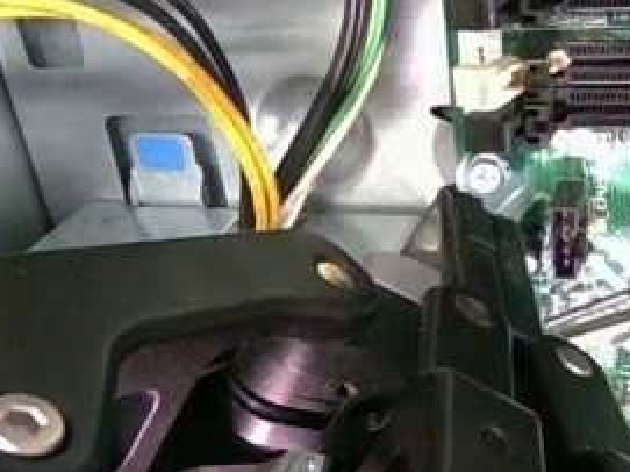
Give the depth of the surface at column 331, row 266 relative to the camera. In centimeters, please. 11.6 centimeters
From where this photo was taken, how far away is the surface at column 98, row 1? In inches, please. 5.3 inches
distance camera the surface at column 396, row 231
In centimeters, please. 19.1 centimeters
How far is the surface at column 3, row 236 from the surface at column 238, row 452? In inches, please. 5.4 inches
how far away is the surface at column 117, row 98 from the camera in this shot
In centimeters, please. 21.2 centimeters
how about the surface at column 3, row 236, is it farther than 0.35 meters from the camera no
